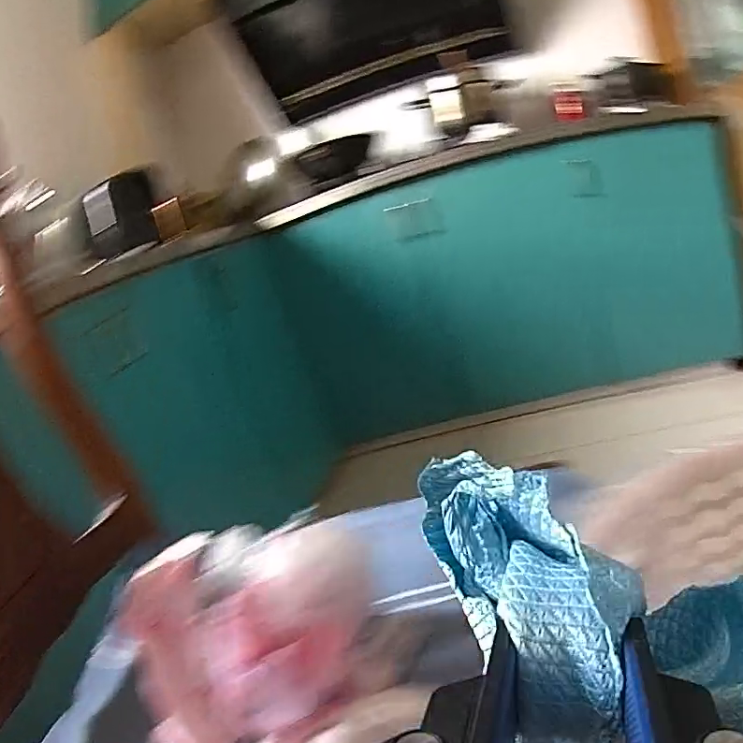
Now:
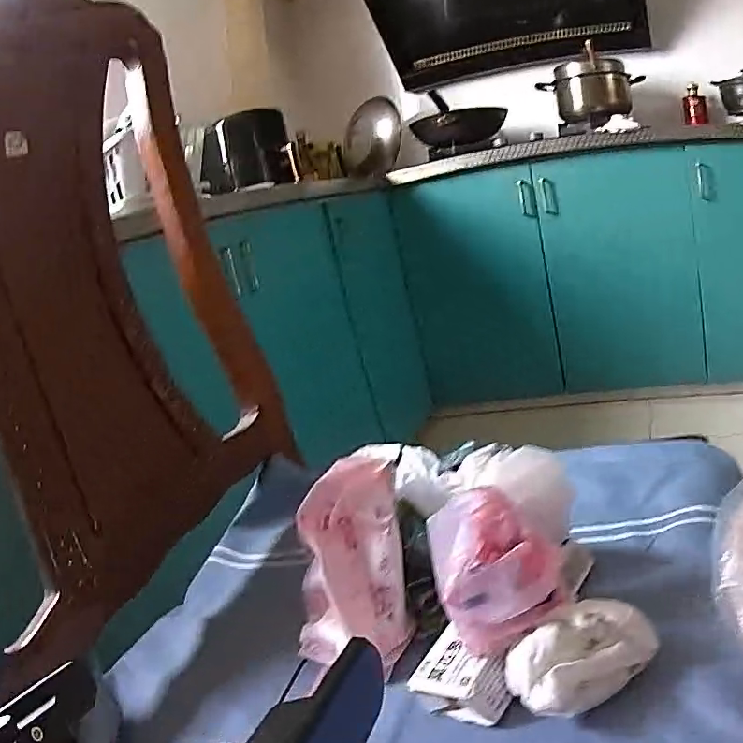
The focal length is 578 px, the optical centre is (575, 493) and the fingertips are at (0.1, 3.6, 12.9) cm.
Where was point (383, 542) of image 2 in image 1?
[194, 643]
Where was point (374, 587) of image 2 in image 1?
[199, 688]
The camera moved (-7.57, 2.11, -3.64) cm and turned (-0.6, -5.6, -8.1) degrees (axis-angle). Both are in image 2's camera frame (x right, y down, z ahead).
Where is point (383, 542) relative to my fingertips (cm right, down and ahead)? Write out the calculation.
Same point in image 1: (194, 643)
Lens distortion: too large to triangulate
Estimated depth: about 31.3 cm
Right of the camera: about -10.9 cm
Down from the camera: about 2.8 cm
From the fingertips = (right, down, depth) - fingertips = (-10.9, 2.8, 31.3) - (0.1, 3.6, 12.9) = (-11.0, -0.8, 18.4) cm
Would closing now pinch that exact spot? no
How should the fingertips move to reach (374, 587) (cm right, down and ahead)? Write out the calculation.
Same point in image 1: (199, 688)
Lens distortion: too large to triangulate
Estimated depth: about 31.1 cm
Right of the camera: about -11.4 cm
Down from the camera: about 5.3 cm
From the fingertips = (right, down, depth) - fingertips = (-11.4, 5.3, 31.1) - (0.1, 3.6, 12.9) = (-11.5, 1.7, 18.2) cm
Would closing now pinch that exact spot? no
